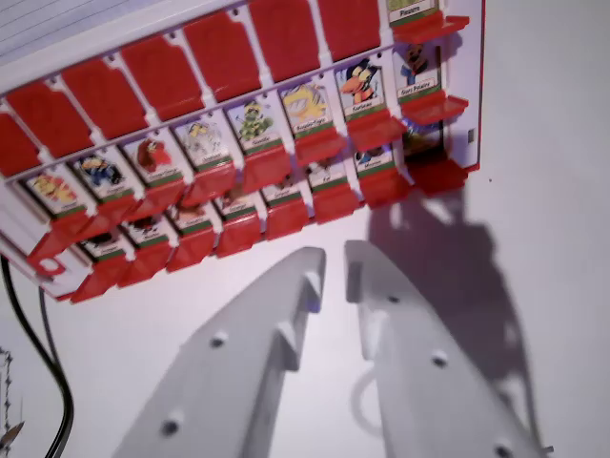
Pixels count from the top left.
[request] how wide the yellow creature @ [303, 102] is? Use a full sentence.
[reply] For the yellow creature @ [303, 102], the width is 20 mm.
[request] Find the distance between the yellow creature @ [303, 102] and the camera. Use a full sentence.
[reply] Measured from the camera, the yellow creature @ [303, 102] is 187 mm away.
